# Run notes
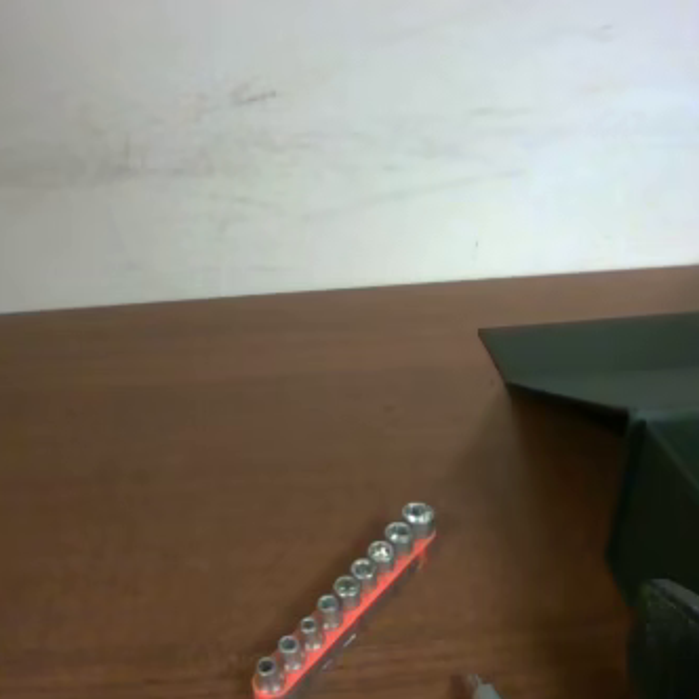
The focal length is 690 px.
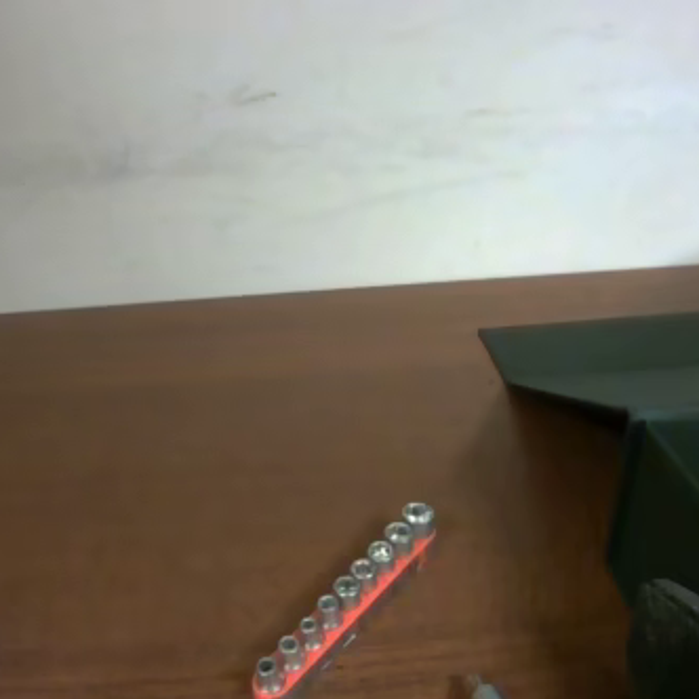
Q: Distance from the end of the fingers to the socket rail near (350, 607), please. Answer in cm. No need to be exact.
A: 21
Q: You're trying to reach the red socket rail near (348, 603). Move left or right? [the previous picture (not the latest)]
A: right
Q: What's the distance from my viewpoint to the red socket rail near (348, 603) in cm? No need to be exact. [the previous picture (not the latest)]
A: 29
